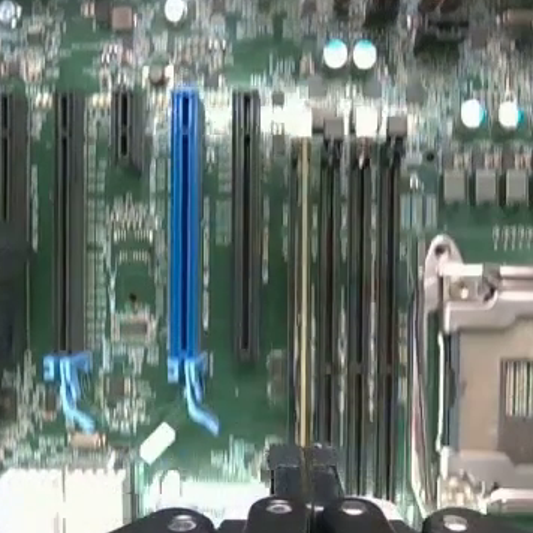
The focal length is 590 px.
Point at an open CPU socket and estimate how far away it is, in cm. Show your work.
Pixel: (523, 376)
Edge pixels: (526, 266), (529, 514)
Size in pixels = √((529 - 526)² + (514 - 266)²) = 248 px
Real size ≈ 8.5 cm
Distance = focal length × real size / size in pixels = 590 × 8.5 / 248 = 20.2 cm
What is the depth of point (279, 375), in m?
0.20
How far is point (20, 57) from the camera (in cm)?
20.6
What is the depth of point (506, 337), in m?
0.20
